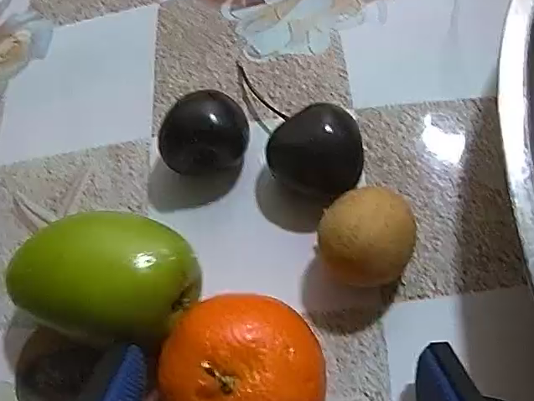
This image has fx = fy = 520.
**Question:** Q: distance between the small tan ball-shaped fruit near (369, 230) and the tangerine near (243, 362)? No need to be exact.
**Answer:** 4 centimetres

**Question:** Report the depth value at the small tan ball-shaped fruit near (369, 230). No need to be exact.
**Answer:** 12 centimetres

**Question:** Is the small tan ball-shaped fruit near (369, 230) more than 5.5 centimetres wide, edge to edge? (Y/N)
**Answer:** N

